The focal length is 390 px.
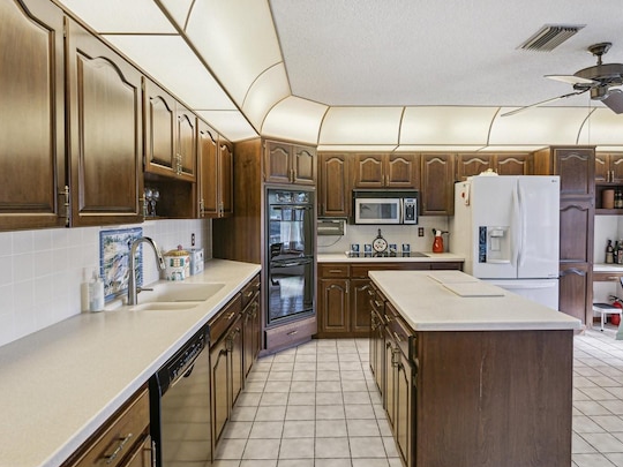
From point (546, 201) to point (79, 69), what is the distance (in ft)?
14.0

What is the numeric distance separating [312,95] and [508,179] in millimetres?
2257

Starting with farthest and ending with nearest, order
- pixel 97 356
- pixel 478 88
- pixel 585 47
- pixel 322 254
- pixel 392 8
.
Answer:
pixel 322 254 > pixel 478 88 > pixel 585 47 > pixel 392 8 > pixel 97 356

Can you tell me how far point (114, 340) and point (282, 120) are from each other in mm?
2797

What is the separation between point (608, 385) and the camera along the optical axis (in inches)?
123

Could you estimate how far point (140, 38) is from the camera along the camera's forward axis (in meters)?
1.69

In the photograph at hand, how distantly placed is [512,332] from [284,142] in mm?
2838

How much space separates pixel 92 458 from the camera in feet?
3.37

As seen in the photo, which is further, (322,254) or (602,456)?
(322,254)

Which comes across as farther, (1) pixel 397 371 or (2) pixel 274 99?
(2) pixel 274 99

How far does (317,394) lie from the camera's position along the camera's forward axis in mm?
3052

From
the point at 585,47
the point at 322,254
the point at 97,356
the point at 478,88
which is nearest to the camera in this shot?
the point at 97,356

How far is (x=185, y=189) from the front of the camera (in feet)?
9.30

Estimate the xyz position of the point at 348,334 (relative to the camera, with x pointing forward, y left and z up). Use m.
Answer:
(4.43, -0.44, -1.16)

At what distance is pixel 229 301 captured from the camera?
2.44m

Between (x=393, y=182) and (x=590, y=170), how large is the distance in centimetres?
227

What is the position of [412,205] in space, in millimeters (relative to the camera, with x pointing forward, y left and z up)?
(4709, -1254, 346)

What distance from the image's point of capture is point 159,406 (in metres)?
1.37

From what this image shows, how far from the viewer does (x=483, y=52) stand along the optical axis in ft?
8.49

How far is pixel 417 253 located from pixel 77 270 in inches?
153

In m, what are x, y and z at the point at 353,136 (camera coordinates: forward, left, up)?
(4.52, -0.51, 1.15)

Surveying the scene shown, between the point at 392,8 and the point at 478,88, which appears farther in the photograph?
the point at 478,88

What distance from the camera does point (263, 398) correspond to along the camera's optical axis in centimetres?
302
